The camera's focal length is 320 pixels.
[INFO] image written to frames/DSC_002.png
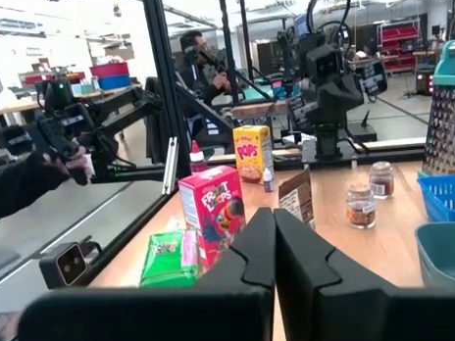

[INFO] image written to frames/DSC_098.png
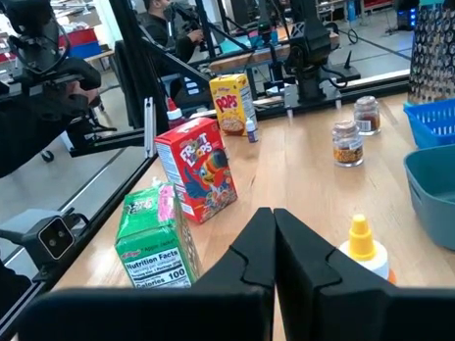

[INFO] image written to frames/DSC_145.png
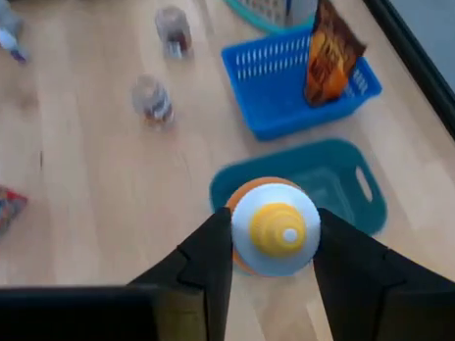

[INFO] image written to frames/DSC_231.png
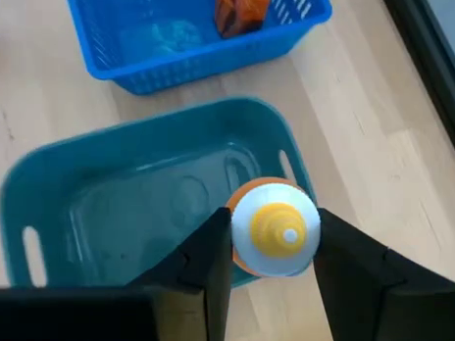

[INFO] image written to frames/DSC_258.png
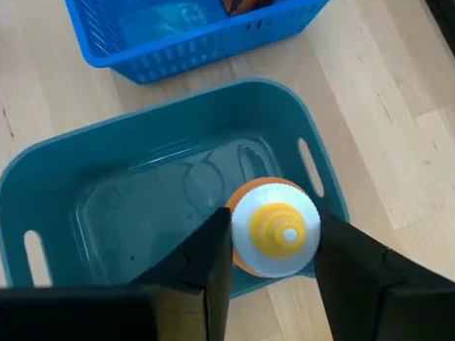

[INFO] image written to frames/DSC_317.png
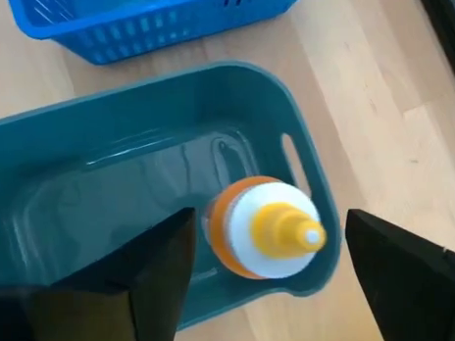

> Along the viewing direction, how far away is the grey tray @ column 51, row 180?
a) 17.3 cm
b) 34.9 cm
a
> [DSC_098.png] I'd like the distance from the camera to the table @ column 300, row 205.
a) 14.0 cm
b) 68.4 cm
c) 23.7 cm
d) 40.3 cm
d
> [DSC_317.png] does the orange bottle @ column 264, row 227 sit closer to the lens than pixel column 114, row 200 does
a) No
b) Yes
b
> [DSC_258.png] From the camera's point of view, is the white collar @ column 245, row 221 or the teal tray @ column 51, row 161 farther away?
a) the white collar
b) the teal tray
b
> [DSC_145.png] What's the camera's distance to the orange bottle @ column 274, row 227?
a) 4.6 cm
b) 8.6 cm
b
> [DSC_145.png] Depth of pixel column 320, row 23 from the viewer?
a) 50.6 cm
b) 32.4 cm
b
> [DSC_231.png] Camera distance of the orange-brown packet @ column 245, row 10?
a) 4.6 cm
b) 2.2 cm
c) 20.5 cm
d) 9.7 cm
c
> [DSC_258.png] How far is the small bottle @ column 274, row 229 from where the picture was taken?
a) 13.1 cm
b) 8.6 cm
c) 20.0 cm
b
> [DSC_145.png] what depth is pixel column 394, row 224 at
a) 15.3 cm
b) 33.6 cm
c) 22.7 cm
b
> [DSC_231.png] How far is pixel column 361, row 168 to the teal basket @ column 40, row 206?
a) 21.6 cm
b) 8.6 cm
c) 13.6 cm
a
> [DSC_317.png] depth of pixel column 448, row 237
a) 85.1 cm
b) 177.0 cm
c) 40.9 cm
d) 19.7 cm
d
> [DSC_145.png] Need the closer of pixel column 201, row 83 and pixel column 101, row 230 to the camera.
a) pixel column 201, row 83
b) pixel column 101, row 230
b
